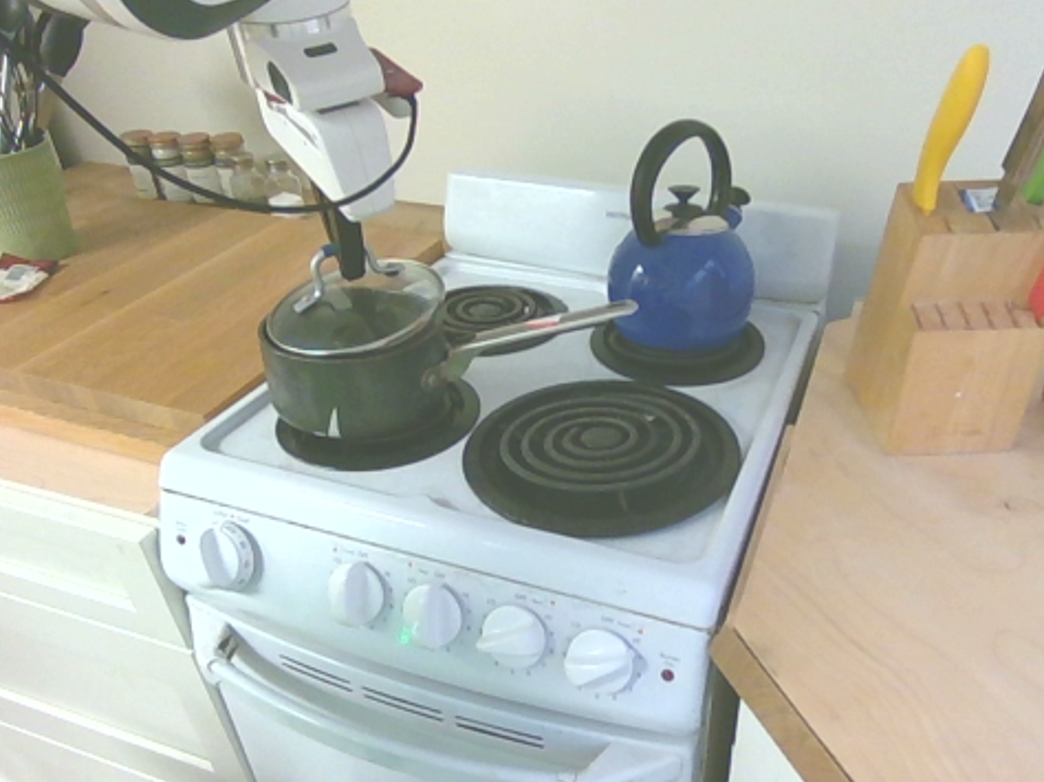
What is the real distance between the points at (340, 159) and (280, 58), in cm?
7.2
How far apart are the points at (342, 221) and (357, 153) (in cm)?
11.7
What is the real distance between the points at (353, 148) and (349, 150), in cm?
0.3
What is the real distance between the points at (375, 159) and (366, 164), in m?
0.007
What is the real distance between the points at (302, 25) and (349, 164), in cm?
9.2
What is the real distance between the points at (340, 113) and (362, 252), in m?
0.162
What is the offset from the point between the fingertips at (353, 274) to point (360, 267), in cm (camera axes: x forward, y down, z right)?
-1.0, -0.4, 0.9
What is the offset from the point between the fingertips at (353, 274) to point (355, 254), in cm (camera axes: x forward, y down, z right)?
-2.3, -1.2, 0.8
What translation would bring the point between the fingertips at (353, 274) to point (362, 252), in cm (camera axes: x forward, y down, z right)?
-2.0, -1.5, 1.3
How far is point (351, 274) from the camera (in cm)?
73.0
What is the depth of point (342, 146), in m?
0.574
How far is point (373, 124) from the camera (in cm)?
58.0
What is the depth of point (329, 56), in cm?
56.7
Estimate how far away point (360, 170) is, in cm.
58.7
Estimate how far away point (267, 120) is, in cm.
70.7
